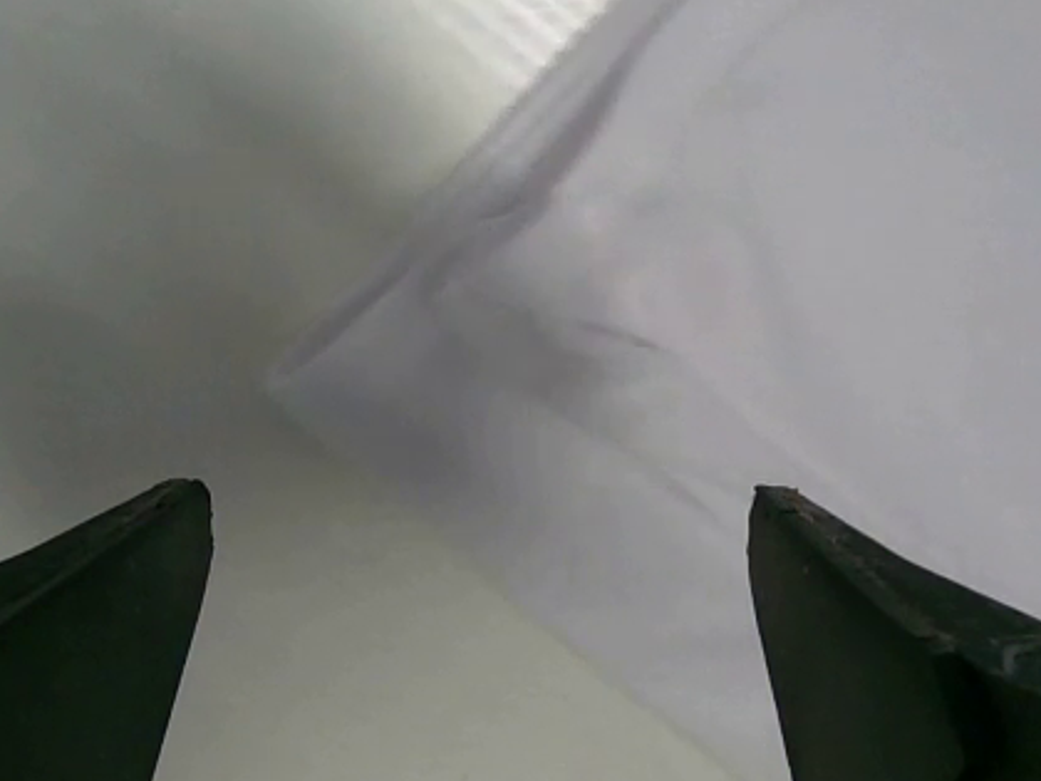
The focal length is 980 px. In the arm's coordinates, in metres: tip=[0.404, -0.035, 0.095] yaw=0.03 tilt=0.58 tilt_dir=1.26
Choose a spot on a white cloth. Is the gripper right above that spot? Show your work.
White cloth: pixel (900, 219)
Going straight down, the gripper lands at: (413, 352)
Offset right in the image ≈ 0.116 m
Offset up in the image ≈ 0.028 m
Image right, in the arm's axes = (cos(yaw), sin(yaw)) = (cos(0.03), sin(0.03)) = (1.000, 0.030)
Image up, in the arm's axes = (-sin(yaw), cos(yaw)) = (-0.030, 1.000)
Move = offset right × image right + offset up × image up = 0.116 × (1.000, 0.030) + 0.028 × (-0.030, 1.000) = (0.115, 0.031) m
New position = tip + move = (0.404, -0.035) + (0.115, 0.031) = (0.519, -0.004) m
Distance to move = √(0.115² + 0.031²) = 0.119 m
Lined up (within 0.02 m)? 0.119 ≥ 0.02, so no
